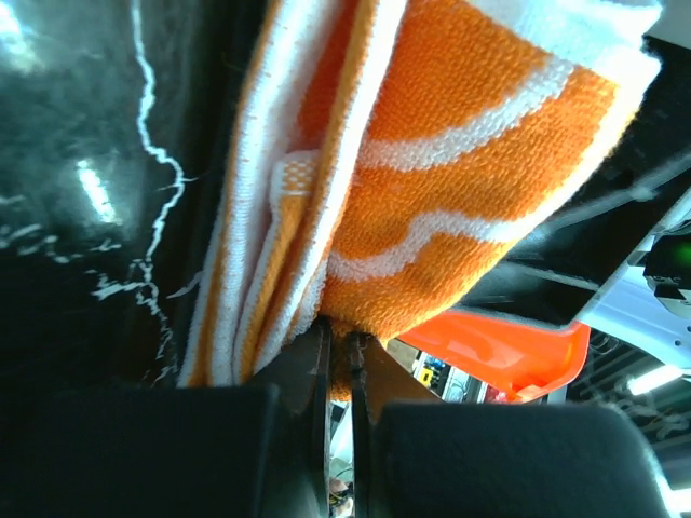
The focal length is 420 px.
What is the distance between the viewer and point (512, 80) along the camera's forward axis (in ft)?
0.257

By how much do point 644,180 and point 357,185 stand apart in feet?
0.301

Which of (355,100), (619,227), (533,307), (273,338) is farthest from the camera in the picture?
(533,307)

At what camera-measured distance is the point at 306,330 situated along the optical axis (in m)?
0.111

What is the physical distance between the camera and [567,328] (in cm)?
15.8

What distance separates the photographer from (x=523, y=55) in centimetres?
7.6

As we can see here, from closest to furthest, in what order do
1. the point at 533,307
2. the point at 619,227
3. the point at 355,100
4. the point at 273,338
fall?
the point at 355,100 → the point at 273,338 → the point at 619,227 → the point at 533,307

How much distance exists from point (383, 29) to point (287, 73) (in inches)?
0.71

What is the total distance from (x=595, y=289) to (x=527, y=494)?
0.144m

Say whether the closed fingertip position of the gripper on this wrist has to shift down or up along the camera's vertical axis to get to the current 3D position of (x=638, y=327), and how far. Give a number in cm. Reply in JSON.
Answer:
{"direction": "down", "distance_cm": 4.6}

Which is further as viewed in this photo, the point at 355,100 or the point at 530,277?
the point at 530,277

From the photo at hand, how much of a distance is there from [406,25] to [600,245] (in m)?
0.112

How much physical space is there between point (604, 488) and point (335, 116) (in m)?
0.068

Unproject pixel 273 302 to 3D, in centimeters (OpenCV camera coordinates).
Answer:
(-1.6, 0.9, 9.5)

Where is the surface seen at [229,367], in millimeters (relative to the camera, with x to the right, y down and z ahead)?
(-27, 24, 95)

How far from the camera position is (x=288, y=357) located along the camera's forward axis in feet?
0.308

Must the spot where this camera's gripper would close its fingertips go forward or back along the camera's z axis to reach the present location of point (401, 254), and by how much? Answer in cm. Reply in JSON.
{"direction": "back", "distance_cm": 4.4}

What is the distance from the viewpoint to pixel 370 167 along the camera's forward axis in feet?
0.306

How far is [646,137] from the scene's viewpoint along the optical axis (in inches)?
4.95

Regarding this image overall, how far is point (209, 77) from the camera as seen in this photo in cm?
6.1

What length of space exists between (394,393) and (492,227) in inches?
1.78

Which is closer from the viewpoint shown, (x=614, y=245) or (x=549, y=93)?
(x=549, y=93)

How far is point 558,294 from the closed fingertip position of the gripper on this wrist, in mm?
84

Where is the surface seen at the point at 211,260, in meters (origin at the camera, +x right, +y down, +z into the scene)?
(-0.027, 0.000, 0.083)

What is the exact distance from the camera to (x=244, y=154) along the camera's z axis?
7.2cm

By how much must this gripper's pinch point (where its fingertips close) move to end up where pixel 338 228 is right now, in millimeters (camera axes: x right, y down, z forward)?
(0, -28, -47)

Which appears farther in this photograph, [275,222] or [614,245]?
[614,245]
